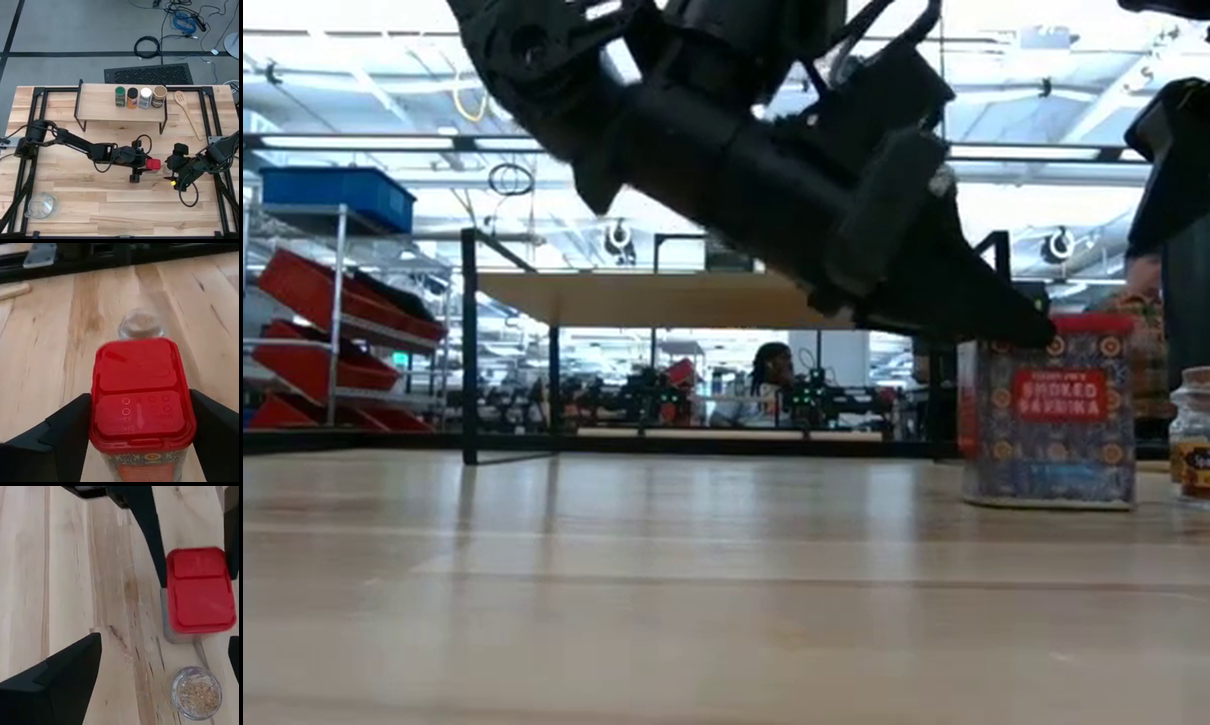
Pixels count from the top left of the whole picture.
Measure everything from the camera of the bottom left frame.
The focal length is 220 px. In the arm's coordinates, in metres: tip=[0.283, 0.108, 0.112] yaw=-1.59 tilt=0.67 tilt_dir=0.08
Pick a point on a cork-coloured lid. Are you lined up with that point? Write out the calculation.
Cork-coloured lid: at (196, 693)
Where the gripper would land if lowered vertically: (165, 660)
Error right in the image ≈ 0.023 m
Error up in the image ≈ -0.028 m
Image right, in the arm's axes = (cos(yaw), sin(yaw)) = (cos(-1.59), sin(-1.59)) = (-0.019, -1.000)
Image up, in the arm's axes = (-sin(yaw), cos(yaw)) = (1.000, -0.019)
Move = error right × image right + error up × image up = 0.023 × (-0.019, -1.000) + (-0.028) × (1.000, -0.019) = (-0.028, -0.022) m
Target = tip + move = (0.283, 0.108) + (-0.028, -0.022) = (0.255, 0.086) m
Length of the move = √((-0.028)² + (-0.022)²) = 0.036 m
Lined up (within 0.02 m)? 0.036 ≥ 0.02, so no
